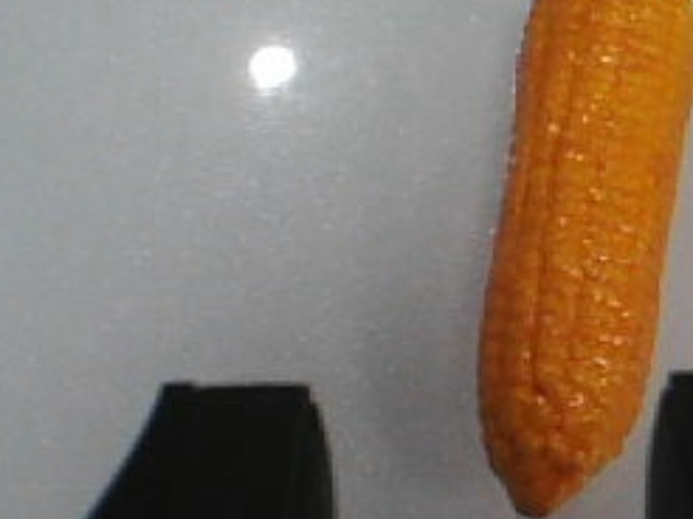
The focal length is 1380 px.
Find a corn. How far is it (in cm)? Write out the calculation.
Position in the image: (604, 80)
Edge pixels: (502, 222), (663, 248)
Size in the image = sqrt((663 - 502)^2 + (248 - 222)^2) = 163 px
Actual size: about 3.7 cm
Depth = focal length * actual size / size in the image = 1380 * 3.7 / 163 = 31.3 cm
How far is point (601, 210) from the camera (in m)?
0.309
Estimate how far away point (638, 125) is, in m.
0.318
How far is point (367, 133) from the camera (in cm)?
37.0
